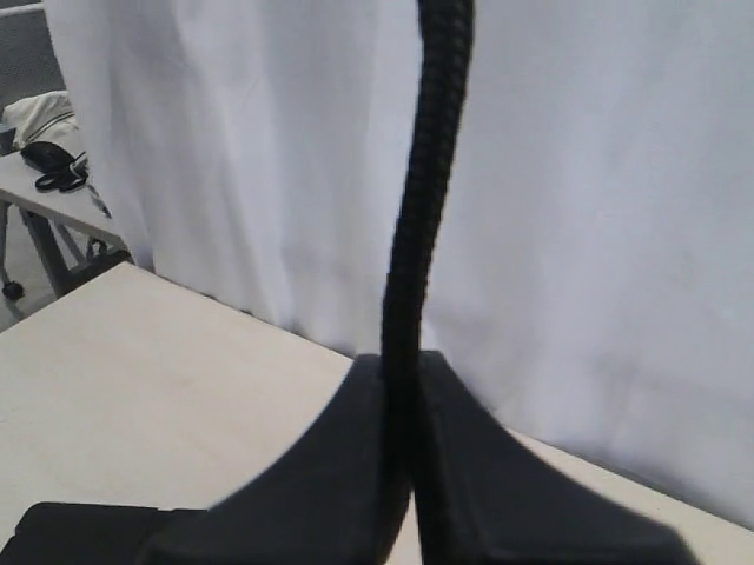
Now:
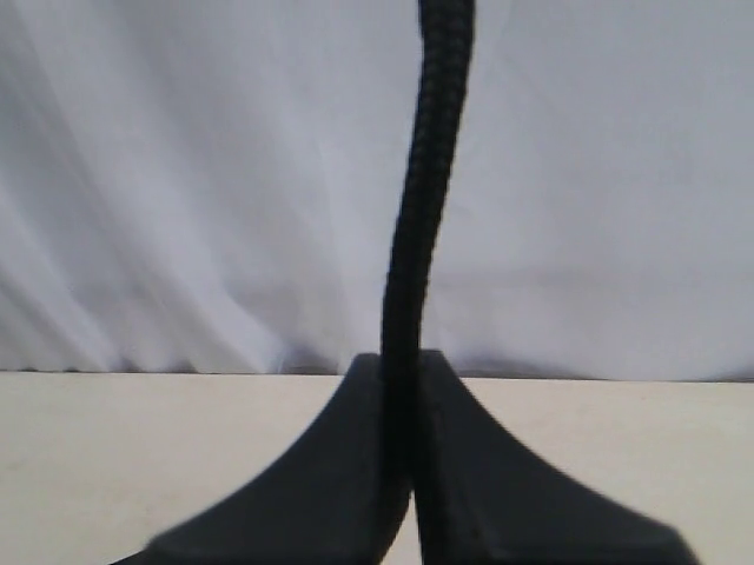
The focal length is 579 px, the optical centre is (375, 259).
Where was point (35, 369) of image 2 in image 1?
[215, 297]
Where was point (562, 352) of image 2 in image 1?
[750, 502]
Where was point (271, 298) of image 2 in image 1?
[463, 326]
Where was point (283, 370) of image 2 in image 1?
hidden
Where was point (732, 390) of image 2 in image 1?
out of view
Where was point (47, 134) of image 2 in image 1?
[340, 114]
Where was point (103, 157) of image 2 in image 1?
[379, 149]
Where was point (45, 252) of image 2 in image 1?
[280, 208]
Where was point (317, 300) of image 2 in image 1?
[509, 347]
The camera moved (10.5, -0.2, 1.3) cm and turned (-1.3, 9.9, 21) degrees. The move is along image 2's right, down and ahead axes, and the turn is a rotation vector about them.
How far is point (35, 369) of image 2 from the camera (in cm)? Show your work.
In image 1: (215, 297)
Lens distortion: small
Corrected for the turn = (215, 297) rotated by (1.3, -9.9, -21) degrees = (128, 363)
Shift in x = 128 - 35 = 93 px
Pixels from centre = 128 - 375 = -247 px
Depth = (focal length × move right - pixels from centre × move ahead) / shift = (579 × 10.5 - (-247) × 1.3) / 93 = (6079.5 - (-321.1)) / 93 = 6400.6 / 93 = 68.8 cm
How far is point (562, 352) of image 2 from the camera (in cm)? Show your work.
In image 1: (750, 502)
Lens distortion: small
Corrected for the turn = (750, 502) rotated by (1.3, -9.9, -21) degrees = (672, 347)
Shift in x = 672 - 562 = 110 px
Pixels from centre = 672 - 375 = 297 px
Depth = (focal length × move right - pixels from centre × move ahead) / shift = (579 × 10.5 - 297 × 1.3) / 110 = (6079.5 - 386.1) / 110 = 5693.4 / 110 = 51.8 cm
